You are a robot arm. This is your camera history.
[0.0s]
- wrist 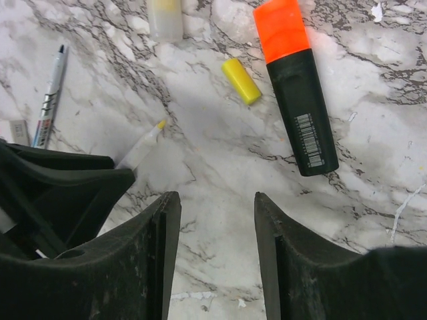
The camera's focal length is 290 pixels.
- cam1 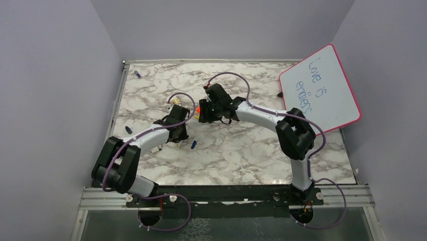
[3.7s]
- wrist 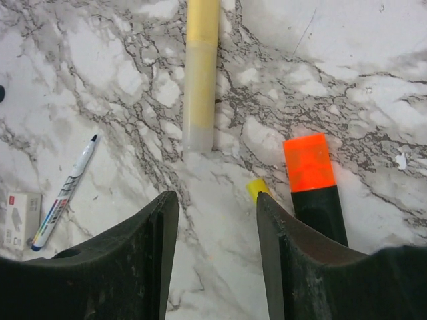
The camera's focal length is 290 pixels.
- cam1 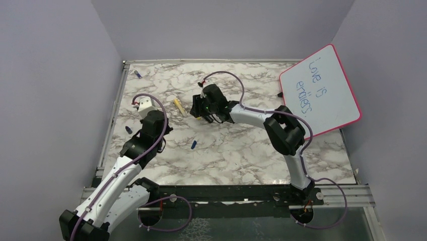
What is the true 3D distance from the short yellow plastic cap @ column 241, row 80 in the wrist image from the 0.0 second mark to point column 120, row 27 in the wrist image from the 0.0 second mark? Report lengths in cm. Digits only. 11.1
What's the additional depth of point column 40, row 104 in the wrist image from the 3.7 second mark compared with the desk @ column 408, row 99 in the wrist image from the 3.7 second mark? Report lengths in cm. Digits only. 14.6
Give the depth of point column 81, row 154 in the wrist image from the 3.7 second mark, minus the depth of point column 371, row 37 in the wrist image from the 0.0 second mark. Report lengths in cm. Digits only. 10.8
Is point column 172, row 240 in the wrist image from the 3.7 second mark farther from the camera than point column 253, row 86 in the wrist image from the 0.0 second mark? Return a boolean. false
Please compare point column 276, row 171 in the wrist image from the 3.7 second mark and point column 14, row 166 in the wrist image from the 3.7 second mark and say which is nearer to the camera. point column 276, row 171 in the wrist image from the 3.7 second mark
